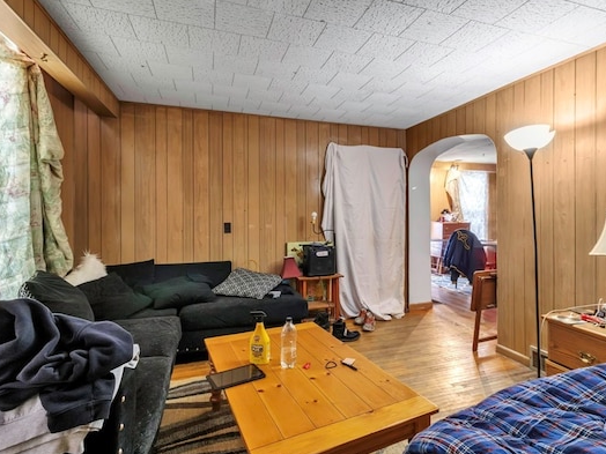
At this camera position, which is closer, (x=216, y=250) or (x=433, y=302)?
(x=216, y=250)

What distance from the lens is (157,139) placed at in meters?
3.71

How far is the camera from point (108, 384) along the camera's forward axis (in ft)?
3.62

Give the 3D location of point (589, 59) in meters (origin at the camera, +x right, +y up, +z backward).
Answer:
(2.01, 1.18, -2.25)

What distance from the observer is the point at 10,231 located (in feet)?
7.01

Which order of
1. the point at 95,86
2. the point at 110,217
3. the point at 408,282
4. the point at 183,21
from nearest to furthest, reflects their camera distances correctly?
the point at 183,21
the point at 95,86
the point at 110,217
the point at 408,282

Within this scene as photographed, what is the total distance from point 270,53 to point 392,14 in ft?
3.02

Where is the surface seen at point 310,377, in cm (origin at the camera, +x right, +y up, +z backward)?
(4, -74, -167)

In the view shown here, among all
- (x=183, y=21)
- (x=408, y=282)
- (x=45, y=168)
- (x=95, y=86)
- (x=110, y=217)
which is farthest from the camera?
(x=408, y=282)

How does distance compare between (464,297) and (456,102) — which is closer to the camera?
(456,102)

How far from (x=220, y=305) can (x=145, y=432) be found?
5.64ft

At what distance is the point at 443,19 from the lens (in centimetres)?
192

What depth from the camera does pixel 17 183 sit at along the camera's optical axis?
221 centimetres

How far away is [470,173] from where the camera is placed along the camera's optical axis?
23.6 feet

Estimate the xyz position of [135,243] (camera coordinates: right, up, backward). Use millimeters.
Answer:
(-1718, -167, -3670)

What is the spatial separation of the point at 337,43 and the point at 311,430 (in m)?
2.23

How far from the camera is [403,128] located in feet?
14.7

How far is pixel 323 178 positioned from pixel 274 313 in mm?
1844

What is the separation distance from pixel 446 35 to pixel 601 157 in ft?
4.46

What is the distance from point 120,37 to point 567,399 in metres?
2.94

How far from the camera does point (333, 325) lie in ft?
11.5

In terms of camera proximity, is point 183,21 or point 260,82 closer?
point 183,21

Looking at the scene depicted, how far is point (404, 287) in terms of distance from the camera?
447cm
